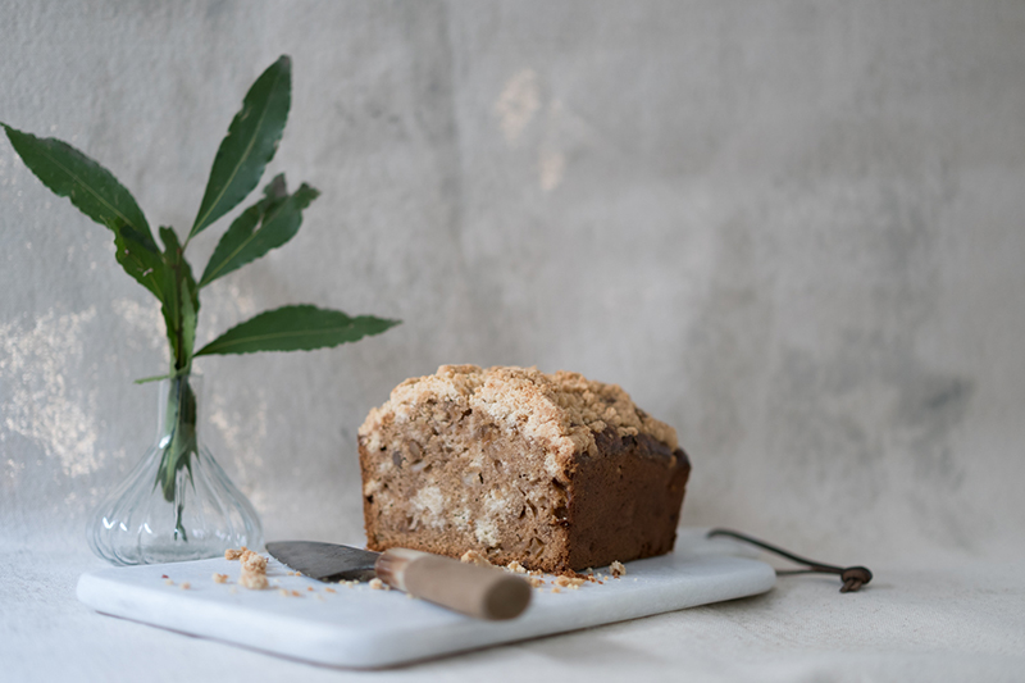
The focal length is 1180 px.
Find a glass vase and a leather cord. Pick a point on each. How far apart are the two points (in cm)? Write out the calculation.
Glass vase: pixel (174, 495), depth: about 63.8 cm
Leather cord: pixel (812, 567), depth: about 67.5 cm
Gap across the image: about 35.8 cm
Depth gap = 67.5 - 63.8 = 3.7 cm
Straight-line distance = sqrt(gap across the image^2 + depth gap^2) = sqrt(35.8^2 + 3.7^2) = 36.0 cm
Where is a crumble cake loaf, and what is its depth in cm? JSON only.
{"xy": [520, 470], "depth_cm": 59.6}
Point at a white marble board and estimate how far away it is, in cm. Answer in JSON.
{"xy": [401, 615], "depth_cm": 48.7}
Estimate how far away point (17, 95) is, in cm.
72.6
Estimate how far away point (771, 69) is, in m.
0.847
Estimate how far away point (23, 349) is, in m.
0.726
